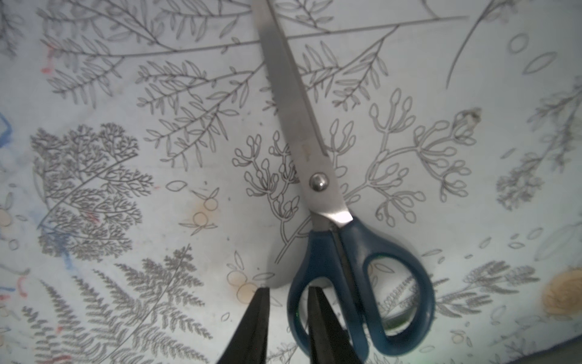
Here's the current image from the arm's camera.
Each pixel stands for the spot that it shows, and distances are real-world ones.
- I want to know how far pixel <172, 292> is from pixel <517, 109>. Round it.
- 17 cm
- I want to know how far pixel <81, 168> is from the camera. Round it.
- 9 cm
- Report the depth value at pixel <172, 292>. Round it.
- 11 cm
- How far off is pixel <512, 117> from whoever took this picture? Round it.
- 8 cm
- Please tell me the depth of pixel <158, 180> as seen from the camera. Round it.
- 9 cm
- What's the depth to pixel <232, 166>? Round it.
- 9 cm
- From the camera's point of view, is pixel <300, 159> more than 20 cm away? Return a boolean.
- false
